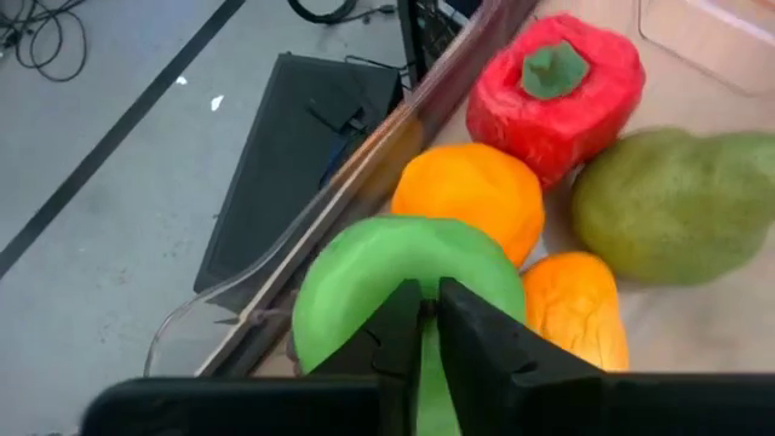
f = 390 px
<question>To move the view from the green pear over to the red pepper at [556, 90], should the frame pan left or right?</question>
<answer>left</answer>
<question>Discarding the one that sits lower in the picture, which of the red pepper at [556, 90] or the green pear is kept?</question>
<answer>the red pepper</answer>
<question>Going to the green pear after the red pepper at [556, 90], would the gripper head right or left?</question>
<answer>right</answer>
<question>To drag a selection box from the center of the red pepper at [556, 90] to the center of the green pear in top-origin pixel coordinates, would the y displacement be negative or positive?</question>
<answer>positive</answer>
